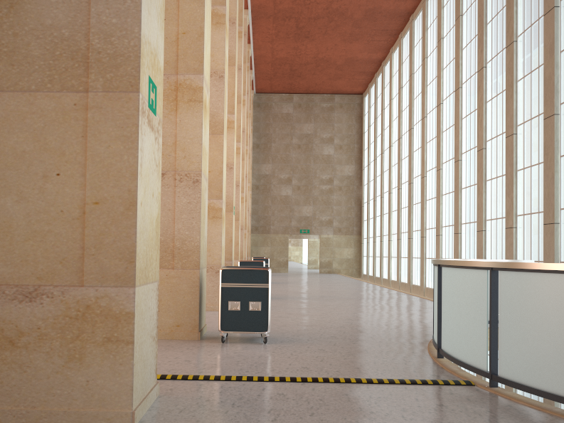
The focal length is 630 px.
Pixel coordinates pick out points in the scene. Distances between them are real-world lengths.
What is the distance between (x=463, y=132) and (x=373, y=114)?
2622 cm

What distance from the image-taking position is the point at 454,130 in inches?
1237

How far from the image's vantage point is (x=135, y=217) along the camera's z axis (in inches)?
259

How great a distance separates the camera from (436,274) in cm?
1192

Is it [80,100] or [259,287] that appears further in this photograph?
[259,287]

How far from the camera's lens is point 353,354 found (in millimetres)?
11569

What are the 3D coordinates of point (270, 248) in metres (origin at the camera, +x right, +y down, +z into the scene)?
(-1.11, 3.57, 60.45)

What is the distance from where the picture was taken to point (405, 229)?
42.3 metres

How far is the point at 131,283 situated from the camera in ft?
21.4

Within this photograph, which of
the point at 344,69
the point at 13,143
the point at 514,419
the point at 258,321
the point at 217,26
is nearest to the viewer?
the point at 13,143

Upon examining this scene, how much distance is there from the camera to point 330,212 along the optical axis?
60.8 metres

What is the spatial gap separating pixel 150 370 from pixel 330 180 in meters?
54.2

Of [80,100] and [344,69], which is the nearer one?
[80,100]

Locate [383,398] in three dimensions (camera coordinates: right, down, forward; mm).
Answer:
(1300, 2395, 8043)

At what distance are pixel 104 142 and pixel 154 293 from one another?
6.79 ft

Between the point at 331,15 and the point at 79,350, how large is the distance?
38.1m

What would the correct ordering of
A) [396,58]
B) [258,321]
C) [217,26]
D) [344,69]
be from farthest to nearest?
[344,69] → [396,58] → [217,26] → [258,321]

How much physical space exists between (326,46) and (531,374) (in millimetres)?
42116

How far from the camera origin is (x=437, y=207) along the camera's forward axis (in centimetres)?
3428

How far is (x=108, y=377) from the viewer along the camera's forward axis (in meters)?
6.46

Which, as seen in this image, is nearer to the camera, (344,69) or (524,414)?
(524,414)

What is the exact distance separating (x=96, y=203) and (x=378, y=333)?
9.74 m

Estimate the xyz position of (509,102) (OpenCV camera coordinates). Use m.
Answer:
(8.64, -4.13, 24.51)
